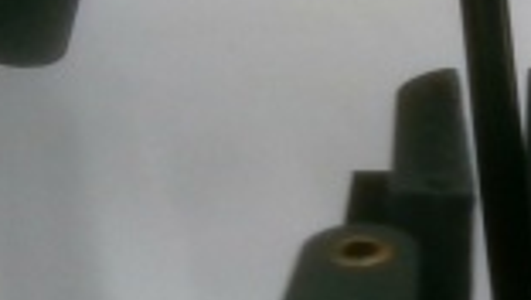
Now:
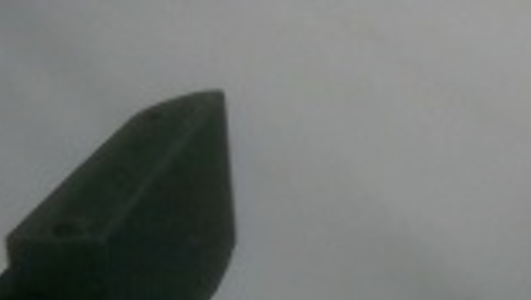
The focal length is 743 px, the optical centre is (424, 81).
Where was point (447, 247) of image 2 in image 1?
out of view
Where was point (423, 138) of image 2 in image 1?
out of view
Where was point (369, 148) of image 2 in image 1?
out of view
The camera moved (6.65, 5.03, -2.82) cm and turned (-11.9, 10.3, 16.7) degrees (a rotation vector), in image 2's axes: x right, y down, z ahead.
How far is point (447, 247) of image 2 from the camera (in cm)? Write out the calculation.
Match in image 1: out of view, so can't triangulate
Estimated depth ≈ 20.2 cm
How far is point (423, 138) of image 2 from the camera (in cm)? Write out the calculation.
Match in image 1: out of view, so can't triangulate
Estimated depth ≈ 23.1 cm
